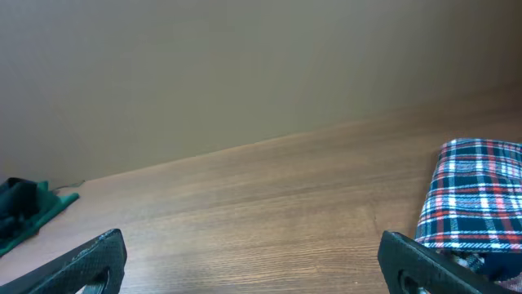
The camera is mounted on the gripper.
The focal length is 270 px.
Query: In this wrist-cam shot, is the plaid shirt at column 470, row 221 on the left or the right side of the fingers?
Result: right
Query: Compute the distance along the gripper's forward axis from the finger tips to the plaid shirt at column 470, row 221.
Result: 5.0 in
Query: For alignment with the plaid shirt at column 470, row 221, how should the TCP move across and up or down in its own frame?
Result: right 7.9 in and down 3.8 in
